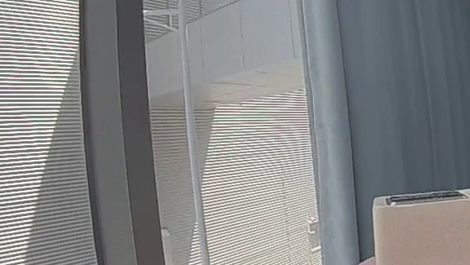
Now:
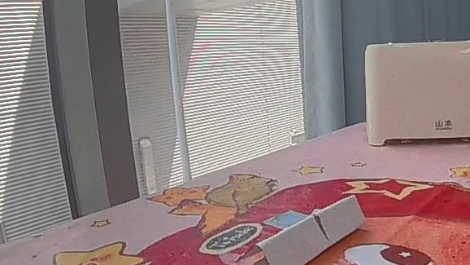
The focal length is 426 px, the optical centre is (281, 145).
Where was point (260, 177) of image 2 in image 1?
out of view
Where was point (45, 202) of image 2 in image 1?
out of view
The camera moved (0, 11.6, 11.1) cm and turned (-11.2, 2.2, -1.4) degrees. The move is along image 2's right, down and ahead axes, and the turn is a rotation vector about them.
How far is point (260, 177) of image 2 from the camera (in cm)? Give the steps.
Same point in image 1: out of view, so can't triangulate
Estimated depth: about 52.3 cm
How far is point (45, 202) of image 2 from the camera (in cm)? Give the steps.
Same point in image 1: out of view, so can't triangulate
Estimated depth: about 76.9 cm
